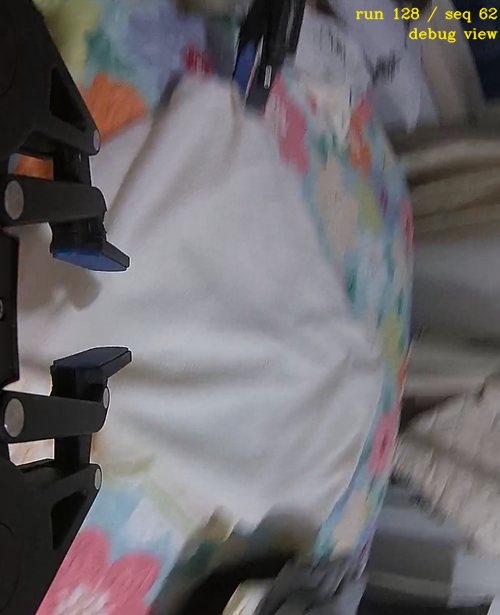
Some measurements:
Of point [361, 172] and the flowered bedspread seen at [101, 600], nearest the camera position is the flowered bedspread seen at [101, 600].
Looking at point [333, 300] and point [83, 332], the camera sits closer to point [83, 332].
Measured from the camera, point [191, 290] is 27 cm away.
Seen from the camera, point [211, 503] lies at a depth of 30 cm.
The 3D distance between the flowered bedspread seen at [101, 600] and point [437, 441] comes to 100 cm.
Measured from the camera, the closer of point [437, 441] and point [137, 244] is point [137, 244].
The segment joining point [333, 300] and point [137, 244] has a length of 28 cm.
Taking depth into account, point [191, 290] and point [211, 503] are 19 cm apart.
